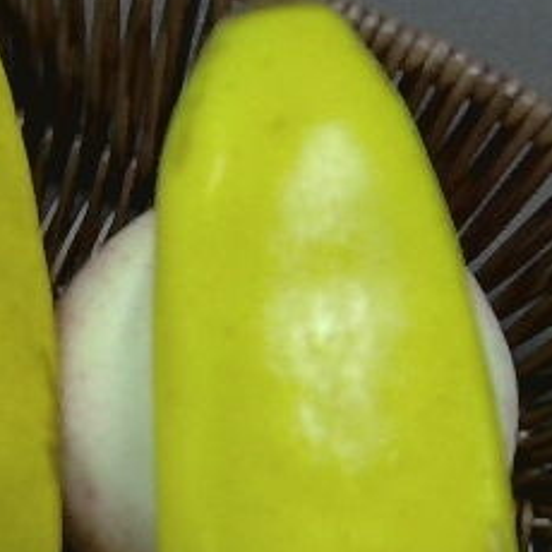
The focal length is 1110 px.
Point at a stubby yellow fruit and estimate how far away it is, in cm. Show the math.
Position in the image: (337, 531)
Edges: (159, 519), (510, 505)
Span in the image = √((510 - 159)² + (519 - 505)²) = 351 px
True span ≈ 3.9 cm
Distance = focal length × true span / span in the image = 1110 × 3.9 / 351 = 12.3 cm
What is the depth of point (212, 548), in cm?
12.1
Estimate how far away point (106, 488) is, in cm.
16.3
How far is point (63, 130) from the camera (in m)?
0.224
